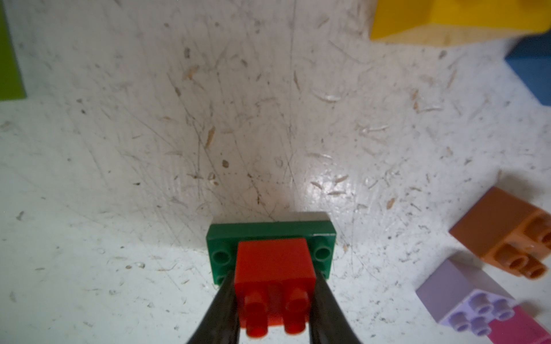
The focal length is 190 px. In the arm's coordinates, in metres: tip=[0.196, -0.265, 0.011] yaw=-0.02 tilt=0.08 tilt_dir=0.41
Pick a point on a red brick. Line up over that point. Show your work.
Red brick: at (272, 262)
Going straight down, the gripper lands at: (274, 280)
Gap right in the image ≈ -0.001 m
Gap up in the image ≈ 0.023 m
Image right, in the arm's axes = (cos(yaw), sin(yaw)) = (cos(-0.02), sin(-0.02)) = (1.000, -0.020)
Image up, in the arm's axes = (-sin(yaw), cos(yaw)) = (0.020, 1.000)
Move = gap right × image right + gap up × image up = -0.001 × (1.000, -0.020) + 0.023 × (0.020, 1.000) = (-0.001, 0.023) m
Target = tip + move = (0.196, -0.265) + (-0.001, 0.023) = (0.195, -0.242) m
Length of the move = √((-0.001)² + 0.023²) = 0.023 m
Lined up before the move (within 0.02 m)? 0.023 ≥ 0.02, so no
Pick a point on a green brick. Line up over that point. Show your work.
Green brick: at (268, 230)
Going straight down, the gripper lands at: (274, 280)
Gap right in the image ≈ -0.002 m
Gap up in the image ≈ 0.023 m
Image right, in the arm's axes = (cos(yaw), sin(yaw)) = (cos(-0.02), sin(-0.02)) = (1.000, -0.020)
Image up, in the arm's axes = (-sin(yaw), cos(yaw)) = (0.020, 1.000)
Move = gap right × image right + gap up × image up = -0.002 × (1.000, -0.020) + 0.023 × (0.020, 1.000) = (-0.002, 0.023) m
Target = tip + move = (0.196, -0.265) + (-0.002, 0.023) = (0.194, -0.242) m
Length of the move = √((-0.002)² + 0.023²) = 0.023 m
Lined up before the move (within 0.02 m)? 0.023 ≥ 0.02, so no
